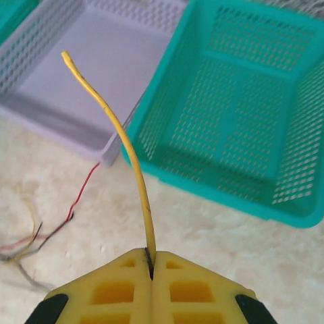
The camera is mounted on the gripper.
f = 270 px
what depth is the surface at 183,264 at 80 mm
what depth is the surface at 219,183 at 435 mm
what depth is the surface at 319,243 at 409 mm
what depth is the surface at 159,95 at 395 mm
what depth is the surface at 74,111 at 475 mm
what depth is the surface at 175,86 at 449 mm
